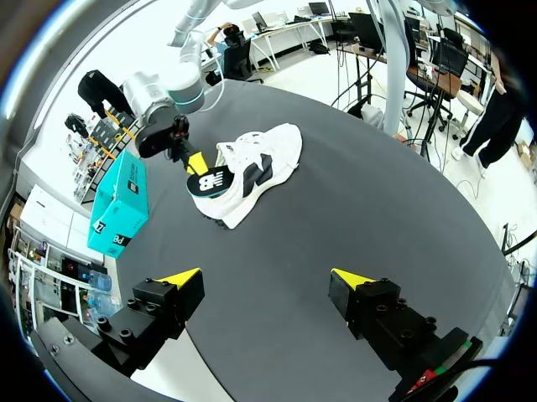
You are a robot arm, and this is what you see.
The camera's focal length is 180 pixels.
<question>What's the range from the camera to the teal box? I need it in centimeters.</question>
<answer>43.8</answer>
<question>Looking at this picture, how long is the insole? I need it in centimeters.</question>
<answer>8.9</answer>
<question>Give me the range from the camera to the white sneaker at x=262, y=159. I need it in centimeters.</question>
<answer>34.8</answer>
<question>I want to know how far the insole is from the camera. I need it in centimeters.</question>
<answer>31.2</answer>
